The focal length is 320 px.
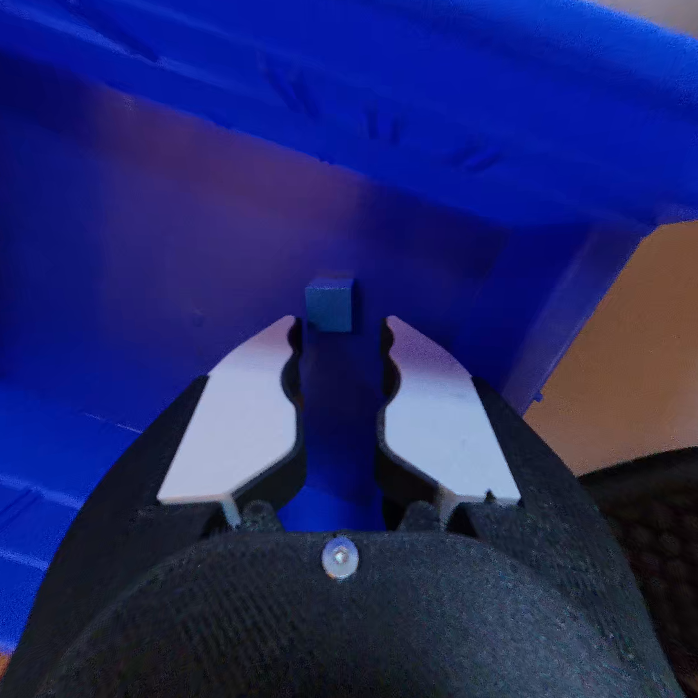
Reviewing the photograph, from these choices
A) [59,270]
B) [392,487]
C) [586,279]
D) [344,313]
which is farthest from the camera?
[59,270]

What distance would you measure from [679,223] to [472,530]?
16.0 cm

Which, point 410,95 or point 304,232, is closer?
point 410,95

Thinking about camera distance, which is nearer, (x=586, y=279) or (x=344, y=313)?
(x=586, y=279)

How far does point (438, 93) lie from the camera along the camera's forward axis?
0.06 meters

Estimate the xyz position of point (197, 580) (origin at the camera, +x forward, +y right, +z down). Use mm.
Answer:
(47, -23, 34)

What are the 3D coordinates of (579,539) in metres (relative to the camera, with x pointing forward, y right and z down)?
(0.058, 0.041, 0.034)

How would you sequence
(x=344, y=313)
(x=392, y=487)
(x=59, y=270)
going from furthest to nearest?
(x=59, y=270) > (x=344, y=313) > (x=392, y=487)

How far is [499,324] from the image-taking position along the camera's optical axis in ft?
0.42

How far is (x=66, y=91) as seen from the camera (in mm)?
131

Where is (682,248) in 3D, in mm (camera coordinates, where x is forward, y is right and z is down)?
(136, 141, -43)

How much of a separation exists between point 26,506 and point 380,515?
183 millimetres

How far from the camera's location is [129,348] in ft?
0.59

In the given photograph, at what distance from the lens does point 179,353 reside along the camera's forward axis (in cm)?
17.8

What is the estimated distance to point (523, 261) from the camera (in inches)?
4.79

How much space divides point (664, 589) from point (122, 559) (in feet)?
0.91

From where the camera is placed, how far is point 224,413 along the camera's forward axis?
3.16 inches

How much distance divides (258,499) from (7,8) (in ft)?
0.48

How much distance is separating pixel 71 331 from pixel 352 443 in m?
0.18

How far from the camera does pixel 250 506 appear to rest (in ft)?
0.20

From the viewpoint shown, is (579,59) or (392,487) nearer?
(579,59)

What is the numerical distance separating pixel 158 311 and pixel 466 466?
16.9 centimetres

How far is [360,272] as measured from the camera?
5.91 inches
